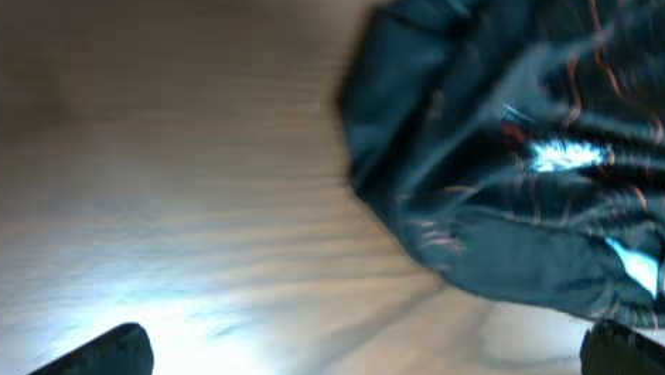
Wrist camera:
Along the camera's viewing axis, the jersey at (577, 140) is 25.6 centimetres out.
From the lens, pixel (467, 231) is about 22.3 centimetres away.
From the lens, pixel (99, 123) is about 15.8 centimetres away.
A straight line from pixel (129, 78) to pixel (142, 197) would be 4.1 centimetres long.
